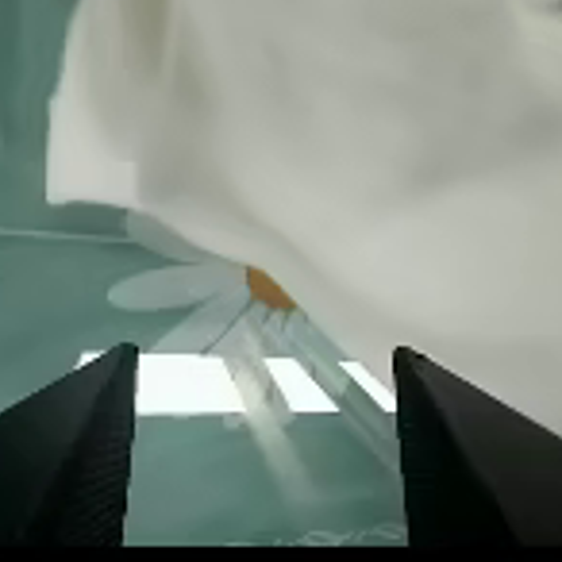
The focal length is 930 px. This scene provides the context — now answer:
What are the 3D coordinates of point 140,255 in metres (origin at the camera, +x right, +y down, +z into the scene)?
(-0.039, -0.007, 0.260)

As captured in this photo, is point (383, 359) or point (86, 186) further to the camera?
point (383, 359)

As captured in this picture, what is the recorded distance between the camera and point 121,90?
0.237 metres

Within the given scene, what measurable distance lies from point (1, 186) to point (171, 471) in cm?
11.6

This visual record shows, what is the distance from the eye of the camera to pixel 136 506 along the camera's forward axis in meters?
0.301

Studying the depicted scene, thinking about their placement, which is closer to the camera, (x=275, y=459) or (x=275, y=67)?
(x=275, y=67)

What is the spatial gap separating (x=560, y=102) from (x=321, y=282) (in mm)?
106

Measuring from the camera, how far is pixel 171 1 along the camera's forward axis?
23.5cm

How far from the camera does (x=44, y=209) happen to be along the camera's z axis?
240 mm

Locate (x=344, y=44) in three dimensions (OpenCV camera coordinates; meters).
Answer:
(0.018, -0.069, 0.265)

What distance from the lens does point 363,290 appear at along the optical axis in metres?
0.308

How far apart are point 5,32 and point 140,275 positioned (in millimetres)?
78

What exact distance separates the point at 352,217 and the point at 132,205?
0.075 metres

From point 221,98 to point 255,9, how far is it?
1.01 inches

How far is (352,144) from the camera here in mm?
281

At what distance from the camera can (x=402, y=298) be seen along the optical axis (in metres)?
0.319

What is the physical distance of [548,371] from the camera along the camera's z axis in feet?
1.237

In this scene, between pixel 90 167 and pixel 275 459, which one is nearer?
pixel 90 167

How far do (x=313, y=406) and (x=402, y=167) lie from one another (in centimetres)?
8.8

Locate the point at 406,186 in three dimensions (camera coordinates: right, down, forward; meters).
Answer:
(0.041, -0.031, 0.299)

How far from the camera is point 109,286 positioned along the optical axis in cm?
26.0
